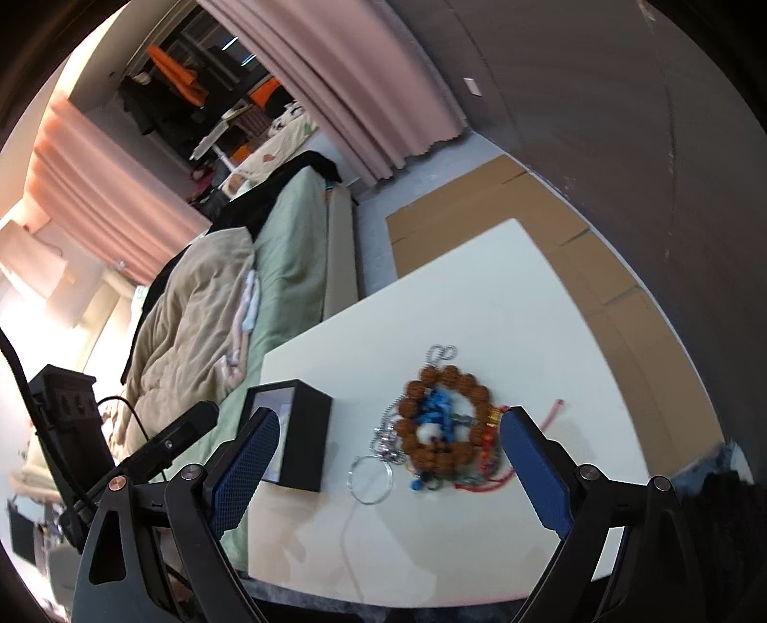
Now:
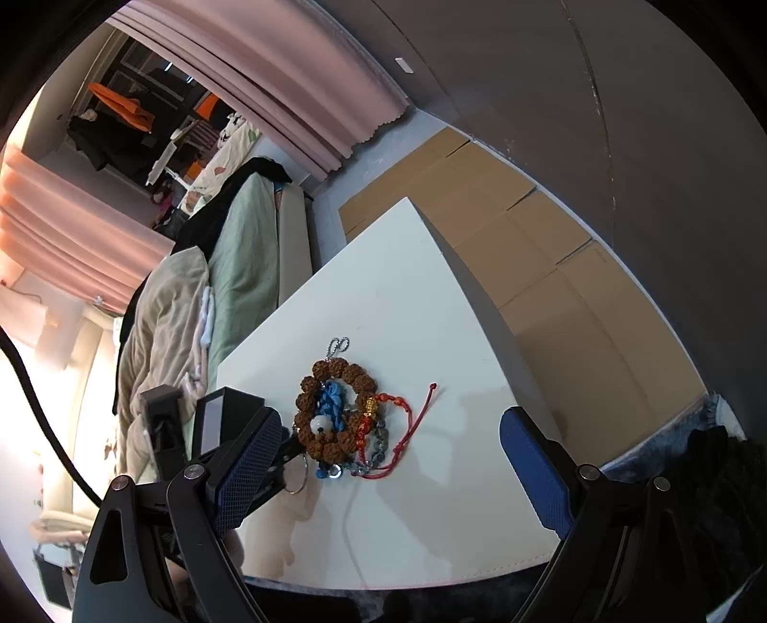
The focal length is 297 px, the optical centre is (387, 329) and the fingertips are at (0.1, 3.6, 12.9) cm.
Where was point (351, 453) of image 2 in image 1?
[462, 464]
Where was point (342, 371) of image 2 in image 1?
[457, 379]
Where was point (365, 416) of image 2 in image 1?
[490, 427]
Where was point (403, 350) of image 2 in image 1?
[522, 365]
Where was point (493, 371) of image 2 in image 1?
[612, 394]
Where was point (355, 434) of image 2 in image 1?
[475, 444]
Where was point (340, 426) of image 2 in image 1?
[450, 436]
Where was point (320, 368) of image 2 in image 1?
[433, 374]
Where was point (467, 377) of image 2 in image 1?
[591, 396]
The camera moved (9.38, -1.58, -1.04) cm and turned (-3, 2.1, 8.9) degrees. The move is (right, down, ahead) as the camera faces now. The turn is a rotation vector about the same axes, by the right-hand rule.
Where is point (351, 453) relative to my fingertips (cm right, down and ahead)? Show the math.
Match in image 1: (462, 464)
Lens distortion: too large to triangulate
Depth by eye: about 22.5 cm
Right of the camera: about -3.0 cm
Down from the camera: about 10.1 cm
Offset = (right, down, depth) - fingertips = (-3.0, 10.1, 22.5) - (0.1, 3.6, 12.9) = (-3.1, 6.5, 9.6) cm
Between the fingers? no
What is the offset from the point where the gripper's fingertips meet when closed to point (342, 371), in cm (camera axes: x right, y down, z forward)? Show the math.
Match in image 1: (457, 379)
Lens distortion: small
With the camera's turn undone = (457, 379) rotated by (3, -2.1, -8.9) degrees = (451, 352)
Parallax in x = 451 - 342 = 109 px
Pixels from centre = 451 - 387 = 64 px
Depth = (focal length * move right - pixels from centre * move ahead) / parallax = (297 * 9.38 - 64 * (-1.04)) / 109 = (2785.86 - (-66.56)) / 109 = 2852.42 / 109 = 26.2 cm
Right of the camera = (x - centre x) * depth / focal length = (342 - 387) * 26.2 / 297 = -4.0 cm
Down from the camera = (y - centre y) * depth / focal length = (371 - 329) * 26.2 / 297 = 3.7 cm
Offset = (right, down, depth) - fingertips = (-4.0, 3.7, 26.2) - (0.1, 3.6, 12.9) = (-4.1, 0.1, 13.3) cm
Between the fingers? no
